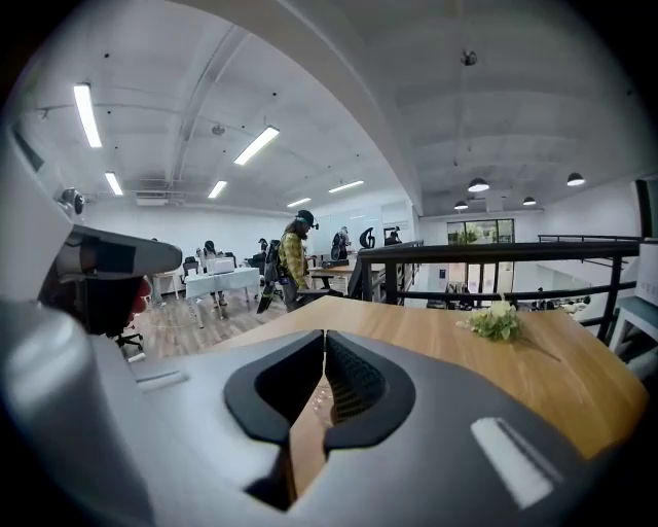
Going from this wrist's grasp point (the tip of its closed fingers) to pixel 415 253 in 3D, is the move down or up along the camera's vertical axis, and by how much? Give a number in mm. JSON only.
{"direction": "up", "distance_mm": 80}

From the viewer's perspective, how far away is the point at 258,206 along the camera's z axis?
599.3 centimetres

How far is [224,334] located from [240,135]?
157.15 inches

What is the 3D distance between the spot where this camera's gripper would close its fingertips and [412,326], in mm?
524

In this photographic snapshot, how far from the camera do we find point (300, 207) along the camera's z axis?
7.02 m

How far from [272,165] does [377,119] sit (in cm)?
422.0

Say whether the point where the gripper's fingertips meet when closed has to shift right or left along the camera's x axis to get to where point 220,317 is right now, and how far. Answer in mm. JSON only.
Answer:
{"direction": "left", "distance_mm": 1988}

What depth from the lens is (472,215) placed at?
4761mm

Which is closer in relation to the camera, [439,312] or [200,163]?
[439,312]

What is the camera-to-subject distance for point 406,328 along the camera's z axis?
19.23 inches

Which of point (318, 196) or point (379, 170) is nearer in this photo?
point (379, 170)

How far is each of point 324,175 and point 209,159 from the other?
3.85m

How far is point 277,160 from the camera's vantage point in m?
4.05

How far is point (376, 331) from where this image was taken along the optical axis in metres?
0.50

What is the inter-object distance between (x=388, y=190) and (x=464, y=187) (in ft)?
11.53

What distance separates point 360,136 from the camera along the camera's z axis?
10.874 ft

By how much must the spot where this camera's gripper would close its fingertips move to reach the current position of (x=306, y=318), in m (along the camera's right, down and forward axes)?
(-0.094, 0.209, 0.550)

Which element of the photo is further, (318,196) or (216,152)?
(318,196)

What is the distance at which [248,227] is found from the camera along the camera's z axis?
5980 millimetres

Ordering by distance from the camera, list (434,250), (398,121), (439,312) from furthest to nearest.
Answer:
1. (398,121)
2. (434,250)
3. (439,312)

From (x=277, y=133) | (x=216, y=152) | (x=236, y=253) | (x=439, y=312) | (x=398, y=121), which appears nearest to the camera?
(x=439, y=312)

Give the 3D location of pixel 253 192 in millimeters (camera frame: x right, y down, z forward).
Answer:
(-3172, -2750, 5806)

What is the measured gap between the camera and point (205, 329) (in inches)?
76.76

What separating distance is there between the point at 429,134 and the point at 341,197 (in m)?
3.94

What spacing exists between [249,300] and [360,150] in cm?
497.9

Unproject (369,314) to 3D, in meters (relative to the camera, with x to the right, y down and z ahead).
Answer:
(0.173, 0.241, 0.646)

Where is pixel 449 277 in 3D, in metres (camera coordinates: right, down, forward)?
(6.795, 1.031, 7.521)
